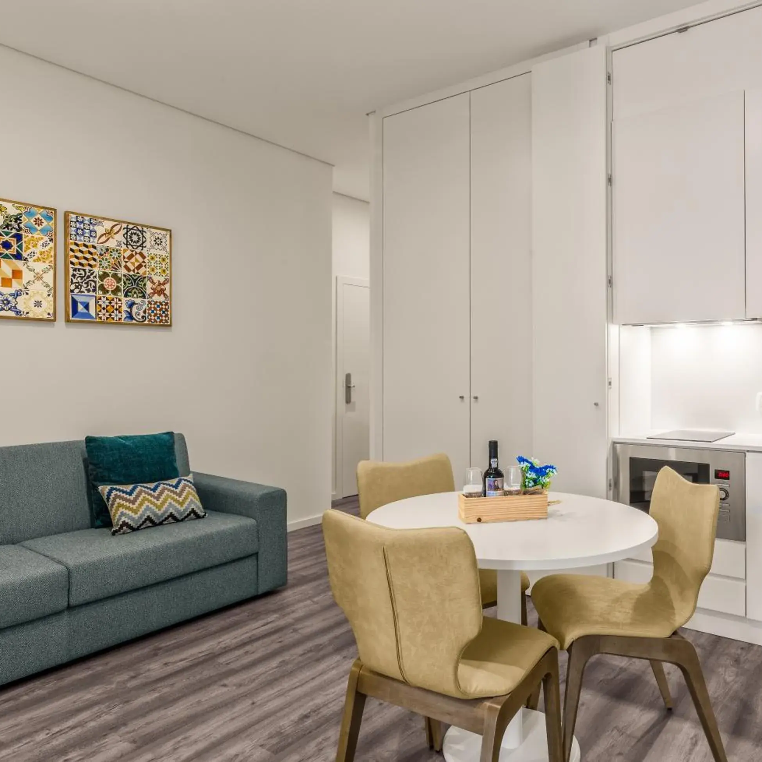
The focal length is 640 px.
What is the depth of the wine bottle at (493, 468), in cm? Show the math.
Endpoints: (493, 440), (493, 496)
True size ≈ 20.1 cm
Size in pixels = 496 - 440 = 56 px
Distance = focal length × true size / size in pixels = 640 × 20.1 / 56 = 229.7 cm
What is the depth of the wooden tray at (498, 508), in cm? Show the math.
Endpoints: (458, 508), (548, 508)
True size ≈ 30.9 cm
Size in pixels = 548 - 458 = 90 px
Distance = focal length × true size / size in pixels = 640 × 30.9 / 90 = 219.7 cm
